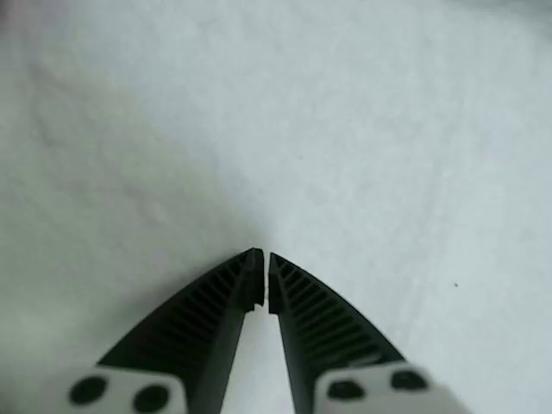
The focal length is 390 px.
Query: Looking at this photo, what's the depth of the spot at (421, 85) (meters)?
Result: 0.132
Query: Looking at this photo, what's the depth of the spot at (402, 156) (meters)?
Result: 0.133
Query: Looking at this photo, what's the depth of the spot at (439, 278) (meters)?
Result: 0.138
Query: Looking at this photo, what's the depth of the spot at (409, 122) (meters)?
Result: 0.132
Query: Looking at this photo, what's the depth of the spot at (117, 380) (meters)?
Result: 0.074
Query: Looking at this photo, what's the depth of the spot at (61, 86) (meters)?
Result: 0.116
